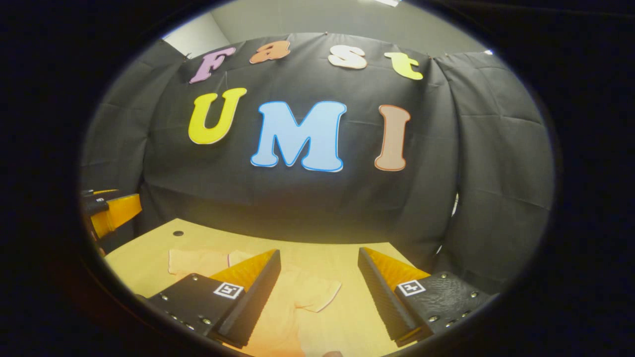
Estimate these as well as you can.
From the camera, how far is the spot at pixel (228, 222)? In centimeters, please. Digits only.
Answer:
60.3
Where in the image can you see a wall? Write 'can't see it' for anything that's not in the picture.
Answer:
(297, 198)
